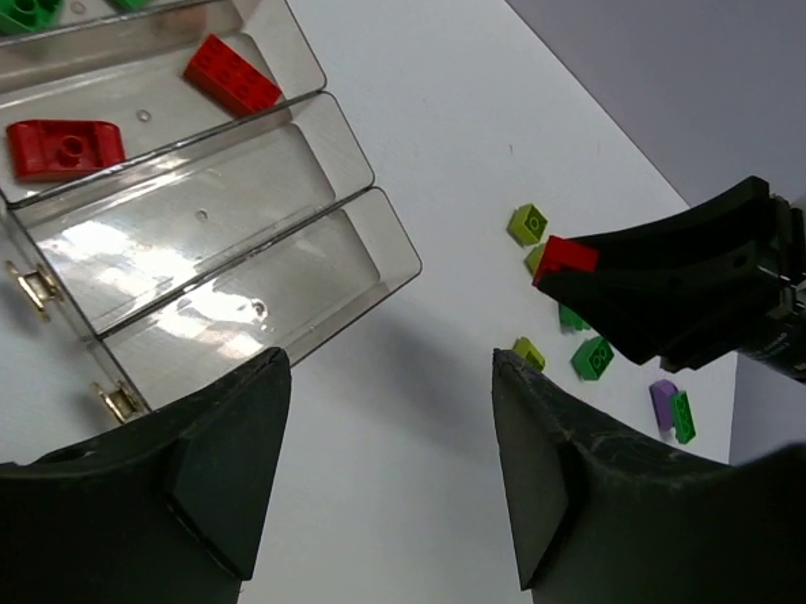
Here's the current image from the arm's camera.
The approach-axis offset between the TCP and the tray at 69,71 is 25.4 cm.
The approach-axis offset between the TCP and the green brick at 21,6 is 26.4 cm.
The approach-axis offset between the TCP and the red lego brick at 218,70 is 29.3 cm.
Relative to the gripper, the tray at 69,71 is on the left.
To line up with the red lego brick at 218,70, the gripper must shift left.
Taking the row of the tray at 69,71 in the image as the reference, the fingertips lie below it.
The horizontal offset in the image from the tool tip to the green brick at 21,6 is 23.6 cm to the left.
